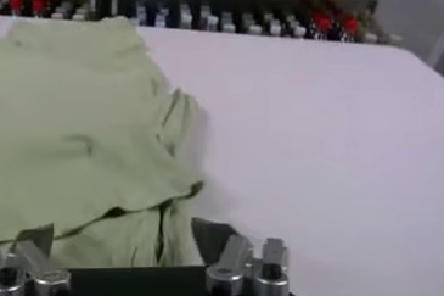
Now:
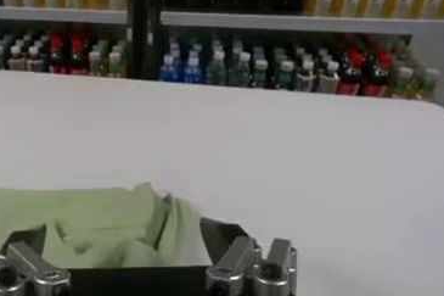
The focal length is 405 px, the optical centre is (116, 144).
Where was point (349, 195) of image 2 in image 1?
[316, 129]
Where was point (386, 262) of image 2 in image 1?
[354, 192]
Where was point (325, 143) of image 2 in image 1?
[291, 81]
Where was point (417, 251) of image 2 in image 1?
[387, 181]
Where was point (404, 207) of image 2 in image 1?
[373, 140]
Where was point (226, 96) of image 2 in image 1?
[189, 38]
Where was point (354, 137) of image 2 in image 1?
[321, 76]
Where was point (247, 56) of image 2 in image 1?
[215, 20]
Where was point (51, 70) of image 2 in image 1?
hidden
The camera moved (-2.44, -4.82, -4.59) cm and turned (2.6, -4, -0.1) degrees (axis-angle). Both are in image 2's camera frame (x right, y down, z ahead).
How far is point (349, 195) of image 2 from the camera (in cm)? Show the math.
Match in image 1: (316, 129)
Lens distortion: small
Without the rotation = (316, 129) rotated by (-2.6, 4, 0.1) degrees = (352, 148)
Disparity in y = 148 - 195 = -47 px
Pixels from centre = 148 - 144 = 4 px
Depth = (focal length × move down - pixels from centre × move ahead) / disparity = (405 × (-4.82) - 4 × (-4.59)) / (-47) = (-1952.1 - (-18.36)) / (-47) = -1933.74 / (-47) = 41.1 cm
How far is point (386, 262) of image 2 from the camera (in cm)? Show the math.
Match in image 1: (354, 192)
Lens distortion: small
Without the rotation = (354, 192) rotated by (-2.6, 4, 0.1) degrees = (395, 214)
Disparity in y = 214 - 262 = -48 px
Pixels from centre = 214 - 144 = 70 px
Depth = (focal length × move down - pixels from centre × move ahead) / disparity = (405 × (-4.82) - 70 × (-4.59)) / (-48) = (-1952.1 - (-321.3)) / (-48) = -1630.8 / (-48) = 34.0 cm
